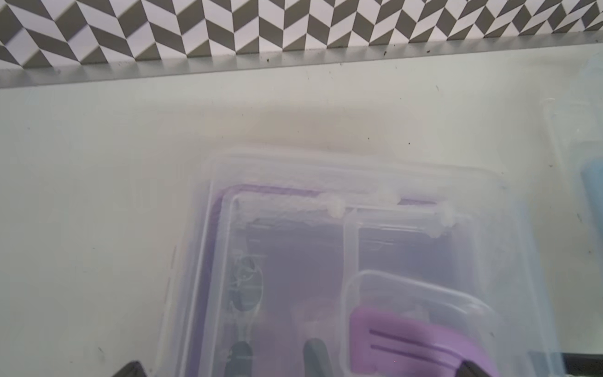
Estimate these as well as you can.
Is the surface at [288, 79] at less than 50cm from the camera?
yes
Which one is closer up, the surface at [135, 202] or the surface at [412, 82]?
the surface at [135, 202]
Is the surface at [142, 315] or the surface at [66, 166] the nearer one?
the surface at [142, 315]
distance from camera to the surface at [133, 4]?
roughly 26.0cm
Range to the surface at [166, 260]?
roughly 22.7cm
